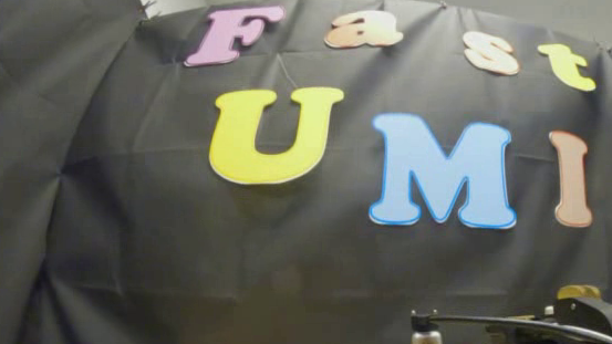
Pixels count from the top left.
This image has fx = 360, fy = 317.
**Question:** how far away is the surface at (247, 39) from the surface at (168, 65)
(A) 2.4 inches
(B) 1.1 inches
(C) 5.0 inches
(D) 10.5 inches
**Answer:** D

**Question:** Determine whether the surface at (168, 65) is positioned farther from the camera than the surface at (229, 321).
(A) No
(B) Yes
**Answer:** B

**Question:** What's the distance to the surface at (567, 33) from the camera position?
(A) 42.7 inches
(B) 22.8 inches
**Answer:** A

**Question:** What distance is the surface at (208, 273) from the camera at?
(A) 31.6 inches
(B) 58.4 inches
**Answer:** A

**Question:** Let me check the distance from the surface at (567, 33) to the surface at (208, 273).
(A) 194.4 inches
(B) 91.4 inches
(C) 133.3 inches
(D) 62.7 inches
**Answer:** D

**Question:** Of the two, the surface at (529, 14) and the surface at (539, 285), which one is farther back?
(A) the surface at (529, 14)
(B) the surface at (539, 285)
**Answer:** A

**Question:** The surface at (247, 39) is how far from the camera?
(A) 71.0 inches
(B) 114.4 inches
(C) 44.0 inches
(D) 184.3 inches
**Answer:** C

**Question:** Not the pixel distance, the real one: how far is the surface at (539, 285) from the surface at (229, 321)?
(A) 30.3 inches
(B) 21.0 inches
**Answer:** A

